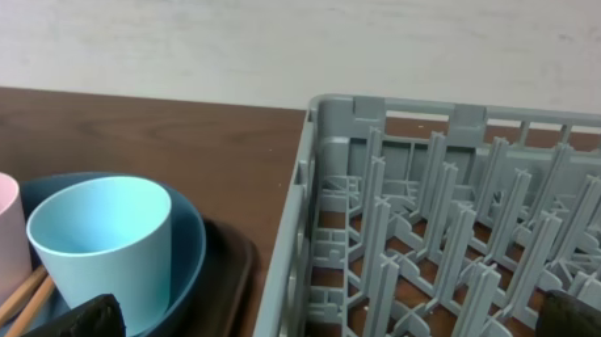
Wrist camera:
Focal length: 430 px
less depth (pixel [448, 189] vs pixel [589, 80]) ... pixel [448, 189]
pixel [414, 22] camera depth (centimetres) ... 54.7
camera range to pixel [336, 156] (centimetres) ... 42.3
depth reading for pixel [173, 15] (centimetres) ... 58.1
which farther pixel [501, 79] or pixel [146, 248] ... pixel [501, 79]
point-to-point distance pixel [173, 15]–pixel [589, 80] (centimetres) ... 56.8
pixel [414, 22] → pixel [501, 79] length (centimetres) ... 14.6
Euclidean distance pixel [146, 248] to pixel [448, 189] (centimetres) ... 23.0
